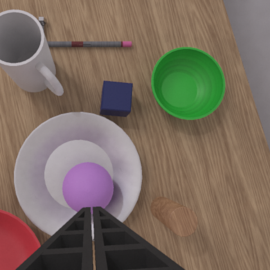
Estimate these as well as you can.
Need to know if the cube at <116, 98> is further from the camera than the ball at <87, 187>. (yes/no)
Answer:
yes
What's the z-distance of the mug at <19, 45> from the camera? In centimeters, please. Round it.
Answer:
approximately 31 cm
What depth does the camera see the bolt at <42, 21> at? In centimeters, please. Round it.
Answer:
approximately 34 cm
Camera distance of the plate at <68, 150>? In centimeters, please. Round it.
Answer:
approximately 34 cm
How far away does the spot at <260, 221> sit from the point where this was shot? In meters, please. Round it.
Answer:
approximately 0.39 m
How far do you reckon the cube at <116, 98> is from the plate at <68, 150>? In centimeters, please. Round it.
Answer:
approximately 10 cm
